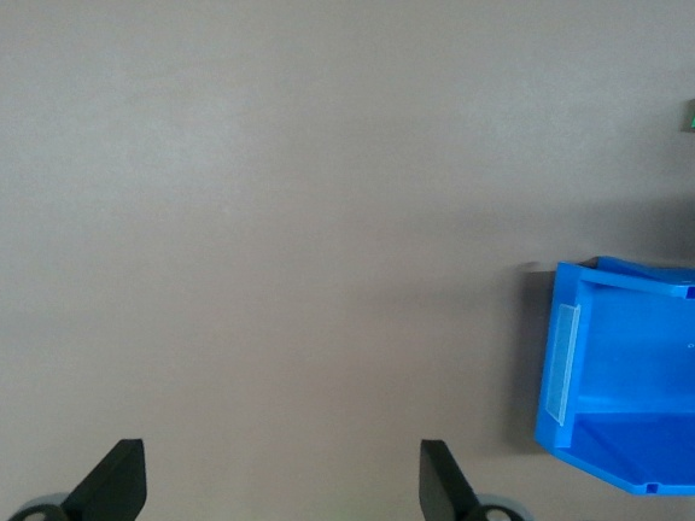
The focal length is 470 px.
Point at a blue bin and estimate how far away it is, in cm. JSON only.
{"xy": [615, 416], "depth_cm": 64.2}
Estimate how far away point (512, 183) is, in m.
0.56
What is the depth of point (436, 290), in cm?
60.0
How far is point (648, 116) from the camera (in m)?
0.54
